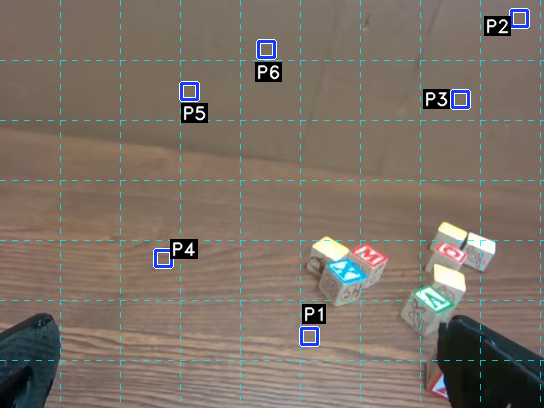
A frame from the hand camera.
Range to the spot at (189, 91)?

57.1 centimeters

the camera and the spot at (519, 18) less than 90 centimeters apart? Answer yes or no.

Yes

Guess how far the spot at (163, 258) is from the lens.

36.5 centimeters

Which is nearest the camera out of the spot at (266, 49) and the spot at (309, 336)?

The spot at (309, 336)

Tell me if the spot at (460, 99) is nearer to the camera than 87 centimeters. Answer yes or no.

Yes

